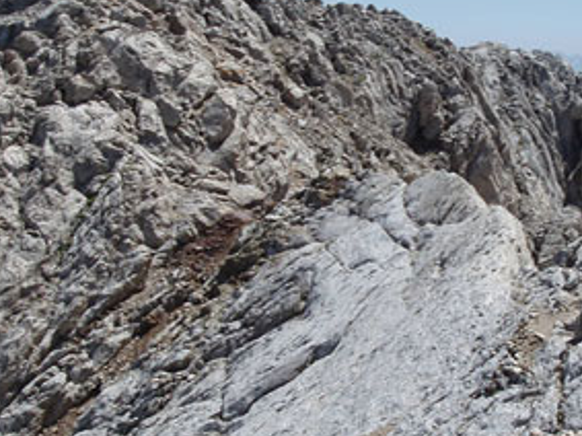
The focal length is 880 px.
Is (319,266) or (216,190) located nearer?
(319,266)

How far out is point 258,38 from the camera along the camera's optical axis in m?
45.8

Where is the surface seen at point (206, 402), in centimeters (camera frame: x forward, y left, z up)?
(2263, 209, -466)

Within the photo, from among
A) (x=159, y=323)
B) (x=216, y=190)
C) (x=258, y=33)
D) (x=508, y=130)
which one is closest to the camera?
(x=159, y=323)

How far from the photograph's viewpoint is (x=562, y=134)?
63346 millimetres

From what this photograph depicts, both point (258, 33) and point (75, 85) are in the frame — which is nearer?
point (75, 85)

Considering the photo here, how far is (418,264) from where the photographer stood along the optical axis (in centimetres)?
2420

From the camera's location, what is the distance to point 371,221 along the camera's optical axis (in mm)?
27300

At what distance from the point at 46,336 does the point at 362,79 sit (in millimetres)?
26603

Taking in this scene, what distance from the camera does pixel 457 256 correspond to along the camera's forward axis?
23.2m

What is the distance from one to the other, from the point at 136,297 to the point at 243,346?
229 inches

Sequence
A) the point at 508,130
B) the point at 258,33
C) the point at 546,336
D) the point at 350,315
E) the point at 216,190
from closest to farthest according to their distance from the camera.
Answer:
the point at 546,336 → the point at 350,315 → the point at 216,190 → the point at 258,33 → the point at 508,130

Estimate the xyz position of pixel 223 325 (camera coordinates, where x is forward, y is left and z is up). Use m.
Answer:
(25.70, 1.90, -3.11)

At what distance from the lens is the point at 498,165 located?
163 ft

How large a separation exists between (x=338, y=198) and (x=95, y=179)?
8697mm

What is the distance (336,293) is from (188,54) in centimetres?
1715

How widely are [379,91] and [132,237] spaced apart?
23.8m

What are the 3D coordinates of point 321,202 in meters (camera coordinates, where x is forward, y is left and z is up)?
(29.78, -1.07, 0.52)

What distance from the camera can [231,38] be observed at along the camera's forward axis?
142ft

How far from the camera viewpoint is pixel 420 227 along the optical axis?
26076 mm

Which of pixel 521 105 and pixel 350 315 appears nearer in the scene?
pixel 350 315

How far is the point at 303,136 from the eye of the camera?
39.3 meters

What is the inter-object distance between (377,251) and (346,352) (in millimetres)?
4911
